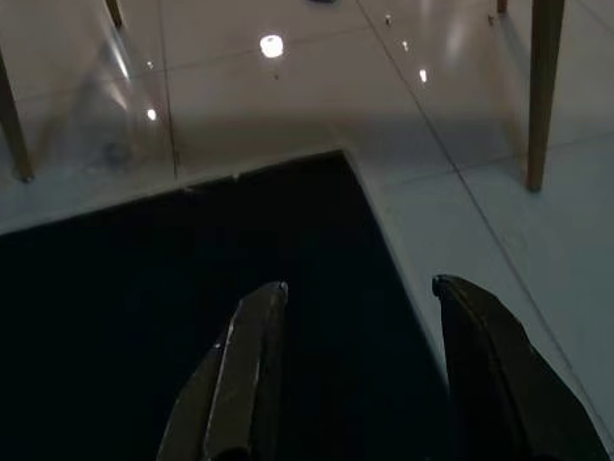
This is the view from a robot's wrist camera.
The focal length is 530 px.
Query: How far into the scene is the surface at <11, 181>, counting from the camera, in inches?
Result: 41.9
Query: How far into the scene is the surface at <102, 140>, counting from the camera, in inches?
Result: 43.8
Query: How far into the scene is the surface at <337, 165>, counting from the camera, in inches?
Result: 39.5
